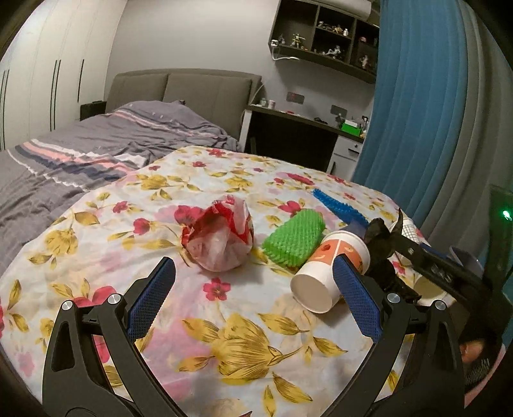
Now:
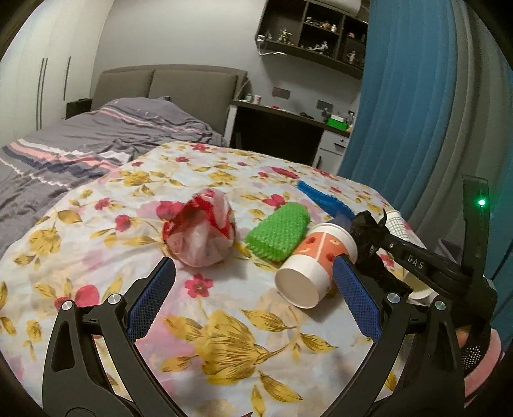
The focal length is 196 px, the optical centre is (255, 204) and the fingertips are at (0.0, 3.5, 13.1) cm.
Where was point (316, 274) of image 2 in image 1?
[331, 281]
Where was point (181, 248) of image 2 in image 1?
[200, 253]
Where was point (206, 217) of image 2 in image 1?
[226, 223]
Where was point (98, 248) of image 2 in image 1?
[116, 250]
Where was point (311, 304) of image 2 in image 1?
[324, 309]
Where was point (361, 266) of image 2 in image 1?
[372, 272]
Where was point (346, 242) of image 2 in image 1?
[359, 250]
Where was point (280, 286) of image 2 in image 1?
[295, 291]
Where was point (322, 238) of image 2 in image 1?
[336, 245]
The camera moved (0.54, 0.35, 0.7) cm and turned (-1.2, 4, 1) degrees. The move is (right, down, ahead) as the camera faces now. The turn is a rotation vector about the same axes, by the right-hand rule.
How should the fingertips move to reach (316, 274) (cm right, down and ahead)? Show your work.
In image 1: (331, 281)
Lens distortion: too large to triangulate
Depth: about 16.4 cm
Right of the camera: about 5.6 cm
Down from the camera: about 6.4 cm
From the fingertips = (right, down, depth) - fingertips = (5.6, 6.4, 16.4) - (0.0, 3.5, 13.1) = (5.6, 2.9, 3.3) cm
If I closed now, would that point be between the fingertips? no
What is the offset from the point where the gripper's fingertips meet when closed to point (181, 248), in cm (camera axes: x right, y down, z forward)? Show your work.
In image 1: (200, 253)
Lens distortion: small
Without the rotation = (200, 253) rotated by (1.2, -4, -1) degrees = (186, 251)
Disparity in x = 186 - 181 = 5 px, too small to triangulate
Depth: about 18.8 cm
Right of the camera: about -7.6 cm
Down from the camera: about 4.5 cm
From the fingertips = (right, down, depth) - fingertips = (-7.6, 4.5, 18.8) - (0.0, 3.5, 13.1) = (-7.6, 1.0, 5.7) cm
If I closed now, would that point be between the fingertips? no
